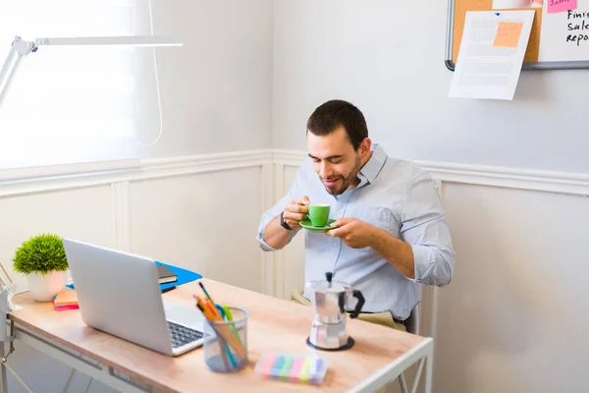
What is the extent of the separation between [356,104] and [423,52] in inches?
13.6

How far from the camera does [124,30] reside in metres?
2.20

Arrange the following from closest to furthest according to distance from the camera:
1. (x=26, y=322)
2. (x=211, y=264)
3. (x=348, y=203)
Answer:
(x=26, y=322) → (x=348, y=203) → (x=211, y=264)

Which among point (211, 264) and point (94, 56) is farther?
point (211, 264)

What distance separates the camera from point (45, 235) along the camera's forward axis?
5.94 ft

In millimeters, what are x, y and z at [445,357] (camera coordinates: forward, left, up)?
(2410, -579, -617)

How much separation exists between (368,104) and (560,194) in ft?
2.64

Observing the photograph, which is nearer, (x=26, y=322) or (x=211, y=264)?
(x=26, y=322)

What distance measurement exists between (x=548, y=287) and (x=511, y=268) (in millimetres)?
134

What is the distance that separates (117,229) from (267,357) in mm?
1075

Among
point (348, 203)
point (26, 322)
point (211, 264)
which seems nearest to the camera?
point (26, 322)

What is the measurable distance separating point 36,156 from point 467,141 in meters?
1.46

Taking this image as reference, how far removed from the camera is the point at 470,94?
2133 mm

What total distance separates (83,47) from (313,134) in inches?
32.5

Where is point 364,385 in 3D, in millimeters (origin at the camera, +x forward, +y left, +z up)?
(1268, -142, -382)

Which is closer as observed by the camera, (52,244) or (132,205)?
(52,244)

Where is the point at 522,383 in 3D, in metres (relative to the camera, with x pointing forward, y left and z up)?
(2.22, -0.81, -0.66)

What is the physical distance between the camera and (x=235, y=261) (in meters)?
2.78

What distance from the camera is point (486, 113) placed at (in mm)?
2184

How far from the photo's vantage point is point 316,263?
6.85ft

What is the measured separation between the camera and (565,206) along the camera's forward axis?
2055 mm

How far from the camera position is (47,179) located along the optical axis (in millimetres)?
2020

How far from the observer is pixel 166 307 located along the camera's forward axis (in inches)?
66.6
